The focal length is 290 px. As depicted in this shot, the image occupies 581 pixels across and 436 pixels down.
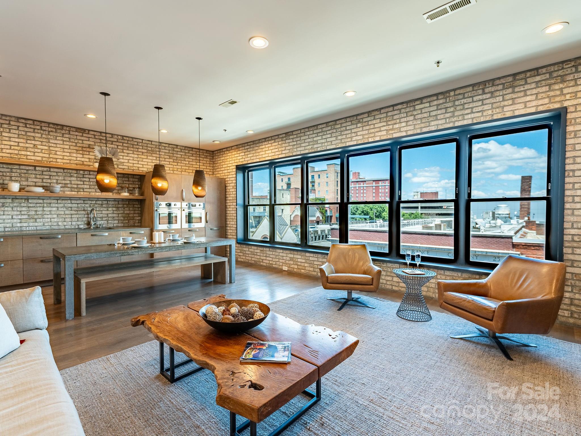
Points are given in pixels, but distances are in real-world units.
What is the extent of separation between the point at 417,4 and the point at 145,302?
15.0ft

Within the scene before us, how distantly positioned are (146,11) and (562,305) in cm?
520

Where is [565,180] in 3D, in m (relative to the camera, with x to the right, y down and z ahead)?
(3.09, -0.42, 3.29)

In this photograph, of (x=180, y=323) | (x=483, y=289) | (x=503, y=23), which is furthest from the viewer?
(x=483, y=289)

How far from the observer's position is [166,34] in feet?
9.11

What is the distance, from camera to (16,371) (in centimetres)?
159

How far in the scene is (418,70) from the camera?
11.7ft

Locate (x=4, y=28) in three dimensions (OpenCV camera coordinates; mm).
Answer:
(-2572, -1708, 2637)

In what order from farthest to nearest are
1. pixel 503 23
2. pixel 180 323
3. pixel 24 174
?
1. pixel 24 174
2. pixel 503 23
3. pixel 180 323

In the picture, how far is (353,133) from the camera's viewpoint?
514 cm

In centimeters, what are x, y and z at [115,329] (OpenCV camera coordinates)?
(-192, 122, 321)

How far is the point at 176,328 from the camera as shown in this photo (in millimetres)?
2111

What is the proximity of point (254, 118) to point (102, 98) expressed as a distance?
2370 millimetres

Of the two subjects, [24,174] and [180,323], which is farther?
[24,174]

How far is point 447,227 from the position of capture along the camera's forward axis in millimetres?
4359

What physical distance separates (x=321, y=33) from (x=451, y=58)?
158cm

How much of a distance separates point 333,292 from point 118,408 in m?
3.24

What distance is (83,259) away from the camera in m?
3.73

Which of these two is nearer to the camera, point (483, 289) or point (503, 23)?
point (503, 23)

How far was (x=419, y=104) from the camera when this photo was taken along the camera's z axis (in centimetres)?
436

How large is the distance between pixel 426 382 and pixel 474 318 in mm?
980

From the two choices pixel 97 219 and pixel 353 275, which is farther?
pixel 97 219

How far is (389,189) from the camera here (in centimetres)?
489
